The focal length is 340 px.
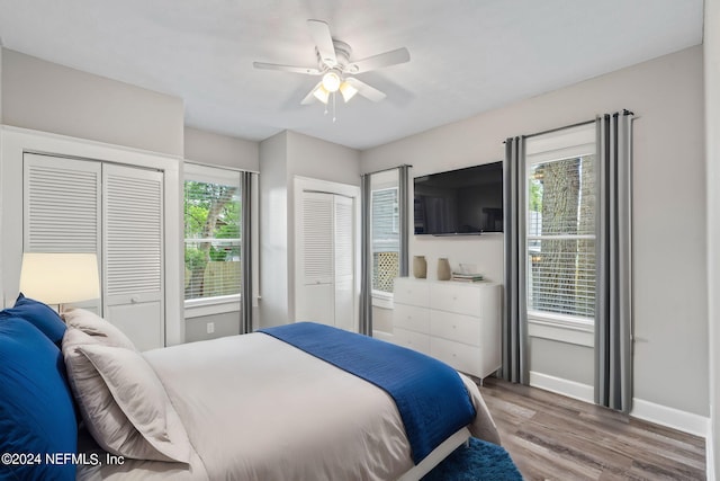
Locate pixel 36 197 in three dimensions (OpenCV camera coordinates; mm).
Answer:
(-2402, -317, 2508)

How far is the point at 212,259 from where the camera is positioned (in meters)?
4.16

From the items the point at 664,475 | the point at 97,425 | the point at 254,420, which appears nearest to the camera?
the point at 97,425

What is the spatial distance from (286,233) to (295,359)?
7.30 feet

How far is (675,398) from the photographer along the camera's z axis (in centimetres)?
242

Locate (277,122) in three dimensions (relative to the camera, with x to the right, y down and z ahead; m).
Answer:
(-0.93, -1.33, 3.80)

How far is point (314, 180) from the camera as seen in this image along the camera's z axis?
426 centimetres

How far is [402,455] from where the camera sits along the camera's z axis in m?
1.51

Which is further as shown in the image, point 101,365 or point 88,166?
point 88,166

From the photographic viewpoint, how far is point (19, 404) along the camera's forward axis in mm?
868

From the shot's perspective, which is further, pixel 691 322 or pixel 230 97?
pixel 230 97

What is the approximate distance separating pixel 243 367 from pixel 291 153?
2862mm

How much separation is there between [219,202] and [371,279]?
2238 mm

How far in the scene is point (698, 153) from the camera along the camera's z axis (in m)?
2.35

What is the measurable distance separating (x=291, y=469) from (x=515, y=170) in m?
3.04

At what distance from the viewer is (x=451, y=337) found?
338 centimetres

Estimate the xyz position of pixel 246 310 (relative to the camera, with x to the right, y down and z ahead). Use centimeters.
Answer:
(-146, 90, 436)

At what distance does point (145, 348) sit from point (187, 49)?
98.1 inches

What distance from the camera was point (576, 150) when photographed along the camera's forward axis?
9.62 feet

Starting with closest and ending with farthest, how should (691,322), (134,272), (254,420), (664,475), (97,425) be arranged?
(97,425)
(254,420)
(664,475)
(691,322)
(134,272)

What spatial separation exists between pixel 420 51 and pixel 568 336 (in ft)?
8.67

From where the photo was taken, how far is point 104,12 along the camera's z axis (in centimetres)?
203

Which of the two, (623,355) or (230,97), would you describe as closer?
(623,355)
